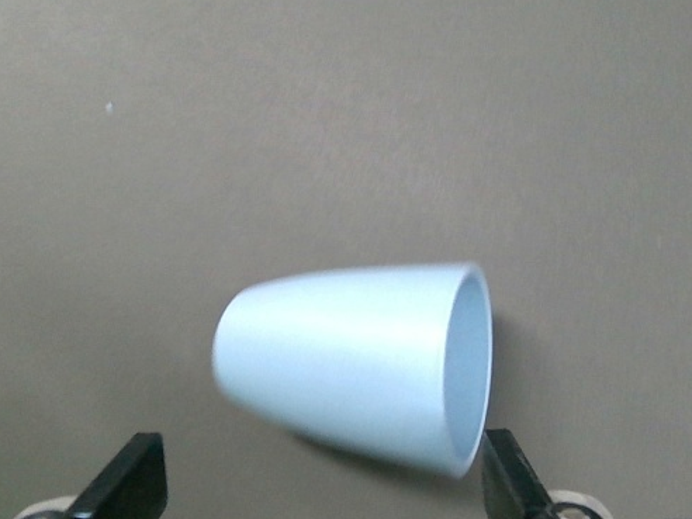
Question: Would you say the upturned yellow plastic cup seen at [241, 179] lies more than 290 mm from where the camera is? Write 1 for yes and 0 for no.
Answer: No upturned yellow plastic cup in view, so I can't say.

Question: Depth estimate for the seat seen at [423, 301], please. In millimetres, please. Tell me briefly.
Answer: I'd need a view that shows the seat, and this one doesn't.

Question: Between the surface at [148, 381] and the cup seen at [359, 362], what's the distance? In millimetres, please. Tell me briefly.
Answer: Straight-line distance, the surface at [148, 381] to the cup seen at [359, 362]: 153 mm.

